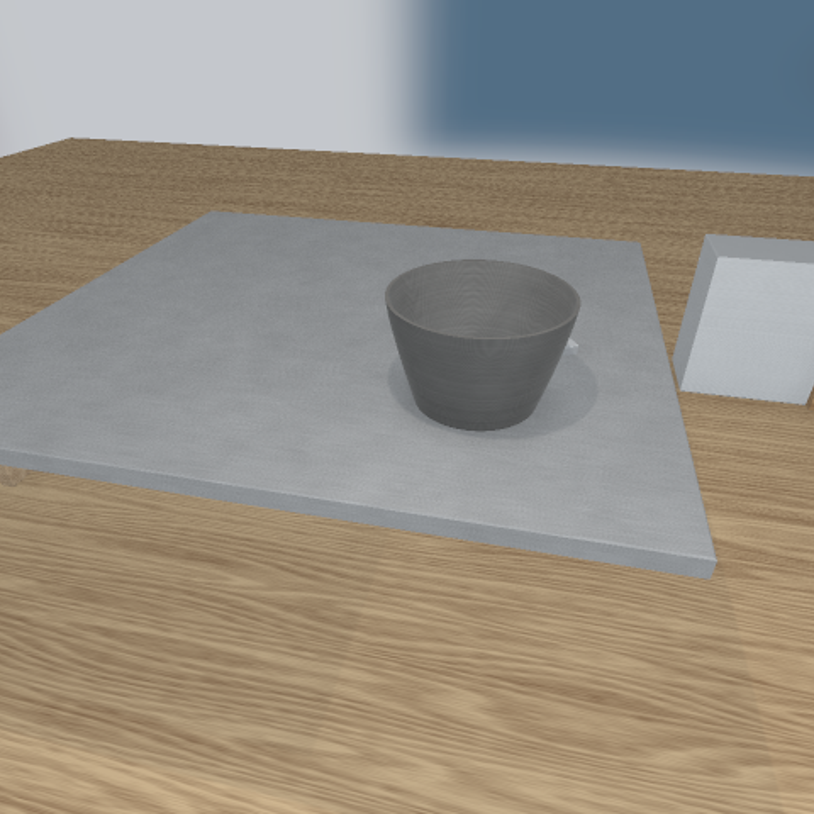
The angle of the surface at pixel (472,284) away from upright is 12 degrees.
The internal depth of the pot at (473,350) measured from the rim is 14.2 cm.
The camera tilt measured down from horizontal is 34 degrees.
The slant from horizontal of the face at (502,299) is 77 degrees.
